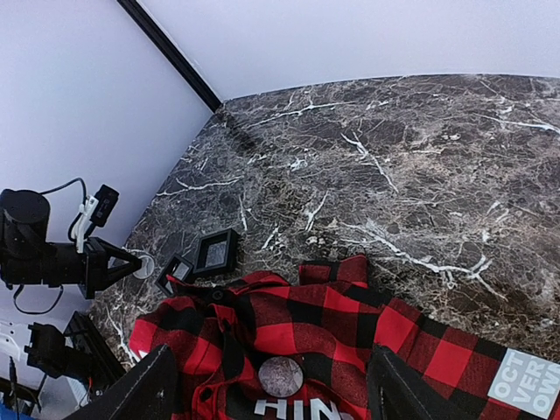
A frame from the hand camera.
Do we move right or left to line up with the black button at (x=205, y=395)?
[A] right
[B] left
[B]
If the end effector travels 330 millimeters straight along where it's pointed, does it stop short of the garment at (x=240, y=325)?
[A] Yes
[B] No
[B]
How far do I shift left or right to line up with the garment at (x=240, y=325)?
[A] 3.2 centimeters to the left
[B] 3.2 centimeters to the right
[A]
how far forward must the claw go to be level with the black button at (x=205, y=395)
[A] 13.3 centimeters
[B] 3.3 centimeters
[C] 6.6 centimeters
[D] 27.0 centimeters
[C]
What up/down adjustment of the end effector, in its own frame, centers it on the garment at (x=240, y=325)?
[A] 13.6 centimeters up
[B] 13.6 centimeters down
[B]
